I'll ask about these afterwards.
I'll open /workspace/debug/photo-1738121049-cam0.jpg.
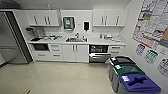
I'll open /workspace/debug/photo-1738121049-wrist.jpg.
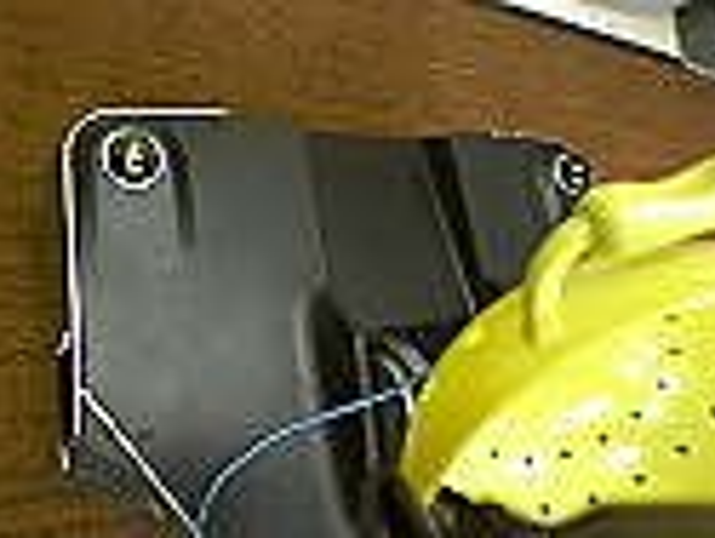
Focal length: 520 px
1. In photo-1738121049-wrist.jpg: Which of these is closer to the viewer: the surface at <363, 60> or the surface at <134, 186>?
The surface at <134, 186>
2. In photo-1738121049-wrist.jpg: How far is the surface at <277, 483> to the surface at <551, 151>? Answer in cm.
About 54.2 centimeters
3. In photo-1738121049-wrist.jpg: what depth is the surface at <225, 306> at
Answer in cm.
About 45.5 centimeters
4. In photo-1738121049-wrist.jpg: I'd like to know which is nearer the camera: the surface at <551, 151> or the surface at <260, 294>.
The surface at <260, 294>
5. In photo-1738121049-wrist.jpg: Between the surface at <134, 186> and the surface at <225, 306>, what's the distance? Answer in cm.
About 13.3 centimeters
